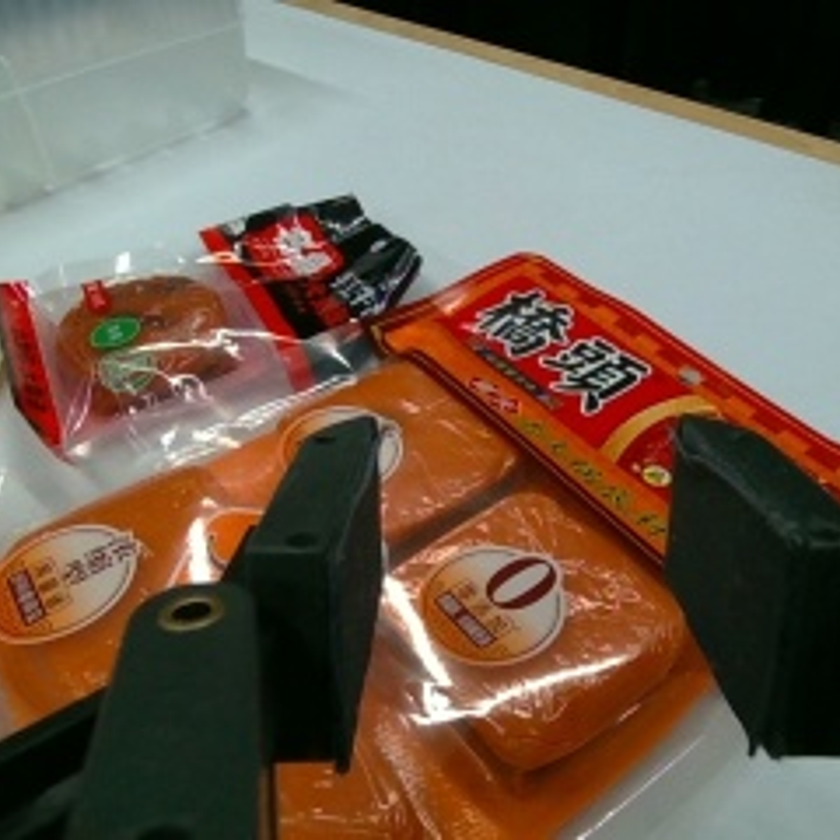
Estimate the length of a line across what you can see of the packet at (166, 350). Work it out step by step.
True span ~ 14.1 cm
Edge pixels: (12, 392), (407, 285)
Span in pixels = sqrt((407 - 12)**2 + (392 - 285)**2) = 409 px
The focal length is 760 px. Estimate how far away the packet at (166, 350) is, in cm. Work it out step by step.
Distance from the camera = focal length * true span / span in pixels = 760 * 14.1 / 409 = 26.2 cm
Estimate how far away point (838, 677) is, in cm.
7.3
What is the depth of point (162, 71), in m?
0.392
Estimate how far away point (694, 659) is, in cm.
18.1
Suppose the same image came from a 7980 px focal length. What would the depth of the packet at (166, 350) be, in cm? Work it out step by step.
Distance from the camera = focal length * true span / span in pixels = 7980 * 14.1 / 409 = 275.1 cm
